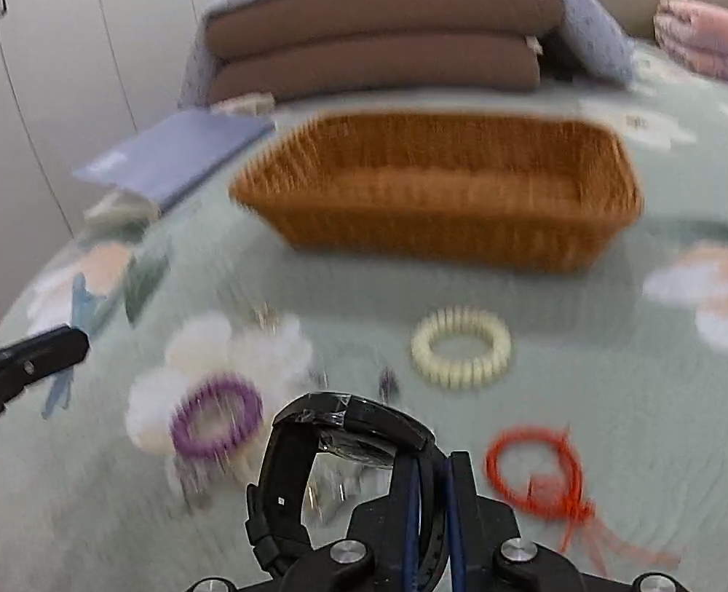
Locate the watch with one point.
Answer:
(331, 455)

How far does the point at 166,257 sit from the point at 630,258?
391mm

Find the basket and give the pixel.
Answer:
[441, 196]

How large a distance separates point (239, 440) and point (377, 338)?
100mm

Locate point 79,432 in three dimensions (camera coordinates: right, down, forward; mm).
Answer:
(-196, 83, 248)

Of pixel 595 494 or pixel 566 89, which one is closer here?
pixel 595 494

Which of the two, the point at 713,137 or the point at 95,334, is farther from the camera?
the point at 713,137

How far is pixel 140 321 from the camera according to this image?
32.4 centimetres

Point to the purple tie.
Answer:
(215,421)

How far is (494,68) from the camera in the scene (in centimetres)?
63.5

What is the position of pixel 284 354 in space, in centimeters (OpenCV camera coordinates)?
(-4.9, 3.4, 26.7)

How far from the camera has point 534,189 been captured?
0.351 meters

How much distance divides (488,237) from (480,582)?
0.764 ft

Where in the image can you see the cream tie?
[461,346]

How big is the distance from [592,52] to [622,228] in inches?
23.64

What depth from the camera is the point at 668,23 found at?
98.2cm

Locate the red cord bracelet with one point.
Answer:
(536,469)

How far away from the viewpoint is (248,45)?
707mm

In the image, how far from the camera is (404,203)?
25.8cm

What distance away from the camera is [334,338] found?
0.883ft

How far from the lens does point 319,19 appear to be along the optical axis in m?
0.652

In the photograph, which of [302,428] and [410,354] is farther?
[410,354]
